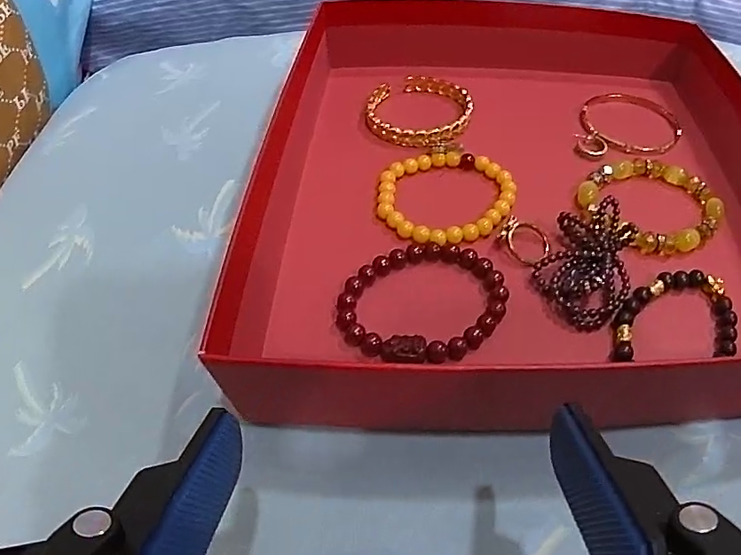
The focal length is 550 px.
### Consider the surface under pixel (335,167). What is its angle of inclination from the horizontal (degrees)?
Approximately 1°

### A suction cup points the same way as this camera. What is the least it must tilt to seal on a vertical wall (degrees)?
Approximately 52°

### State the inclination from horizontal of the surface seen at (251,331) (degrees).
Approximately 86°

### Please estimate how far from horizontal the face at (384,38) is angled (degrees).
Approximately 85°

